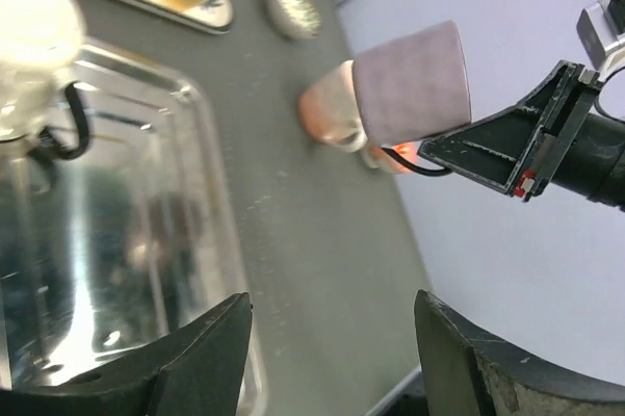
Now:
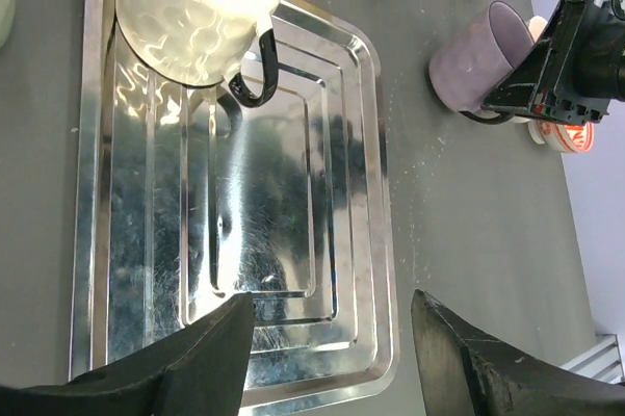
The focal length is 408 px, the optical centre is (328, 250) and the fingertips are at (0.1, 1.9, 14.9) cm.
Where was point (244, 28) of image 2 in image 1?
[39, 80]
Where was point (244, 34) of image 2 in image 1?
[42, 87]
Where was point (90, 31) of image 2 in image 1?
out of view
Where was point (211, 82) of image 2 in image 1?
[13, 136]
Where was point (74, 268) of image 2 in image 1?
out of view
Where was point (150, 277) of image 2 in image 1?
out of view
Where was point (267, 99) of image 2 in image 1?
[85, 149]
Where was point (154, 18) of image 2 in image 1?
out of view
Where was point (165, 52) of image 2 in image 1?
out of view
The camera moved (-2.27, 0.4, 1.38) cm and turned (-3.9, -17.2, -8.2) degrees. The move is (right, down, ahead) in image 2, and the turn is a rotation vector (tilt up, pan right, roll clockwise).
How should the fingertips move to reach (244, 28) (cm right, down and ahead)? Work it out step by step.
Match in image 1: (39, 80)
Lens distortion: small, but the shift is too small to rely on once the turn is undone
Depth ≈ 24.2 cm
Right of the camera ≈ -5.1 cm
Down from the camera ≈ -13.3 cm
Offset = (right, down, depth) - fingertips = (-5.1, -13.3, 24.2) - (0.1, 1.9, 14.9) = (-5.2, -15.2, 9.3) cm
Between the fingers? no
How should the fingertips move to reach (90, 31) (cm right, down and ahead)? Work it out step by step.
Match in image 1: out of view, so can't triangulate
Depth ≈ 25.6 cm
Right of the camera ≈ -15.2 cm
Down from the camera ≈ -13.9 cm
Offset = (right, down, depth) - fingertips = (-15.2, -13.9, 25.6) - (0.1, 1.9, 14.9) = (-15.3, -15.8, 10.7) cm
Between the fingers? no
